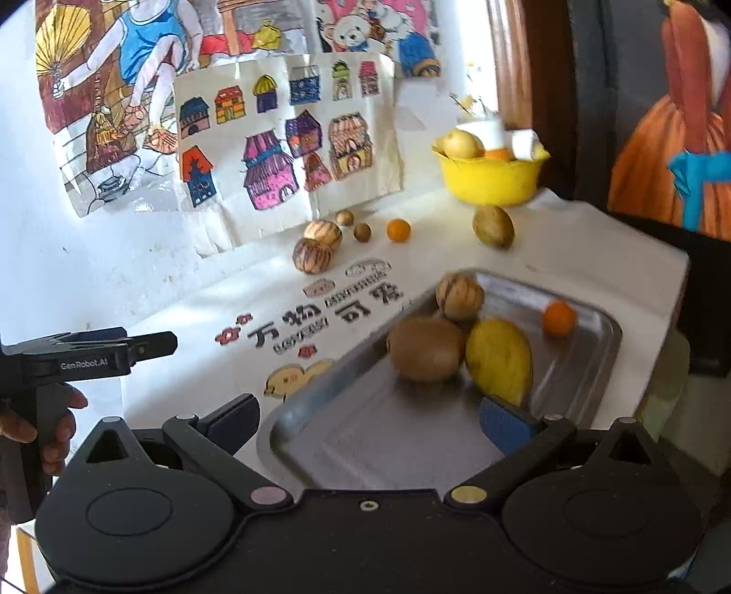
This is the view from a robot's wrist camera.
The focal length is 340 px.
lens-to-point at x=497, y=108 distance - 54.3 cm
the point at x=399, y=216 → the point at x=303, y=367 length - 33.6 cm
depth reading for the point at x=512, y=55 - 44.4 cm
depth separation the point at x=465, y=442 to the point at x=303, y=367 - 8.4 cm
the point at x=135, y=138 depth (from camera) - 30.3 cm
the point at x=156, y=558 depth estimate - 3.2 cm
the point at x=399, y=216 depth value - 54.6 cm
